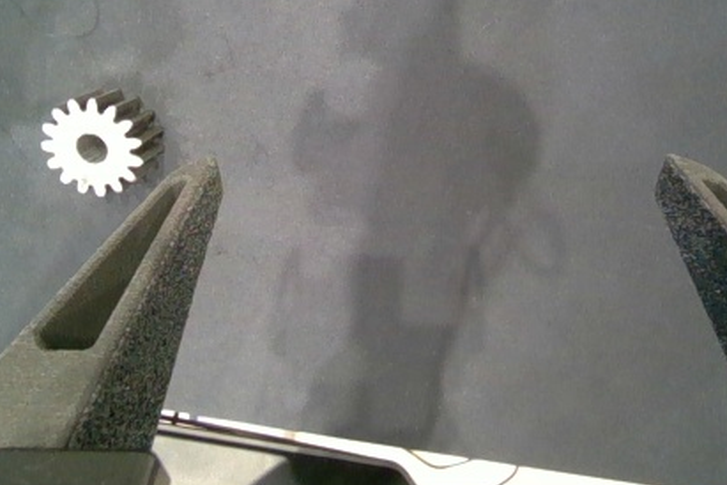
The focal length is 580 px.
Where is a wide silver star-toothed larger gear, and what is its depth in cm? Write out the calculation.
Pixel: (105, 135)
Edges: (73, 100), (130, 181)
Size in pixels = sqrt((130 - 73)**2 + (181 - 100)**2) = 99 px
True size ~ 4.7 cm
Depth = focal length * true size / size in pixels = 580 * 4.7 / 99 = 27.5 cm
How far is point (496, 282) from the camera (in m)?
0.340
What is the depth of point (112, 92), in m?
0.297
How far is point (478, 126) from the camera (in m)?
0.308
